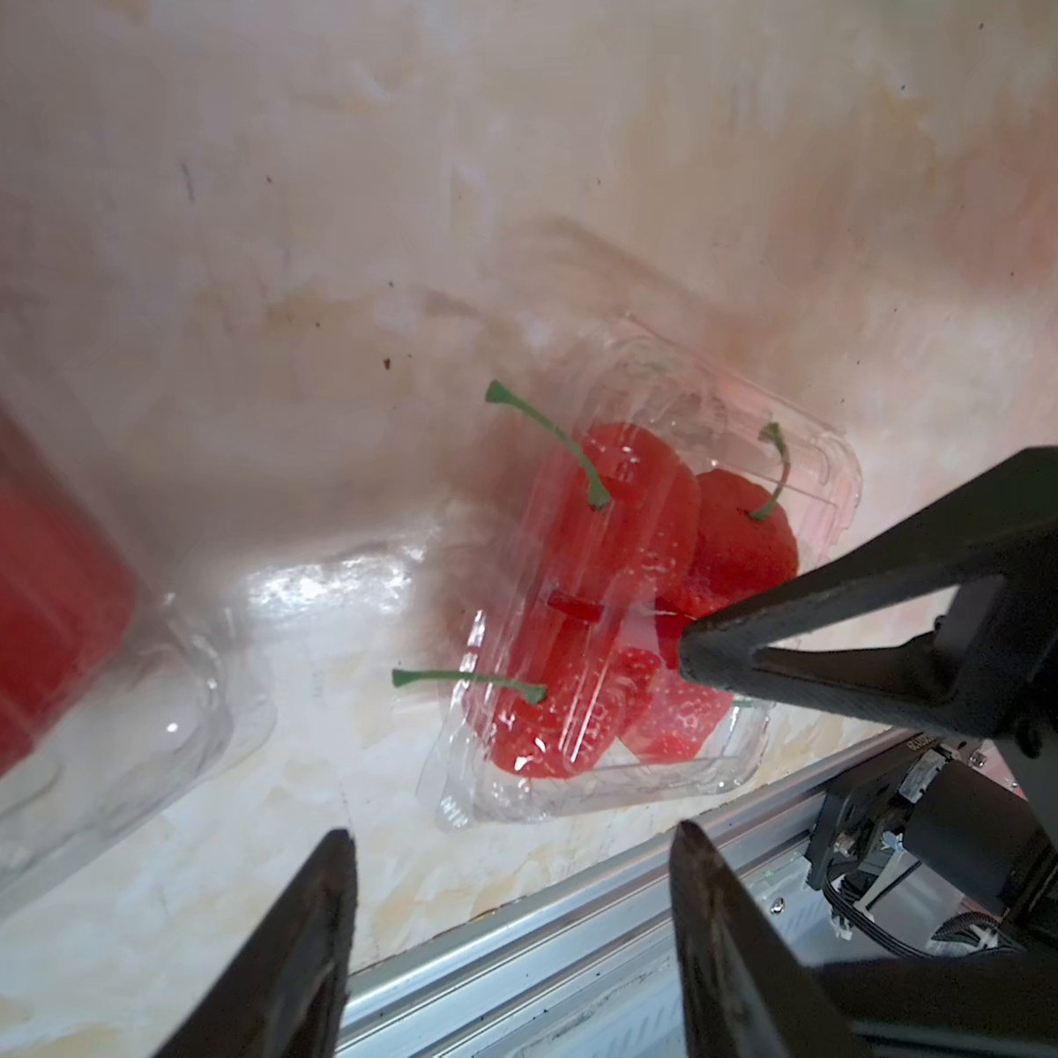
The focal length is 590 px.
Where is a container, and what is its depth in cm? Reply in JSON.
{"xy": [599, 582], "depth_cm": 13.1}
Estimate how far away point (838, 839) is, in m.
0.326
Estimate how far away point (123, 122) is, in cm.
8.7
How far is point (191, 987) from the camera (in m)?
0.142
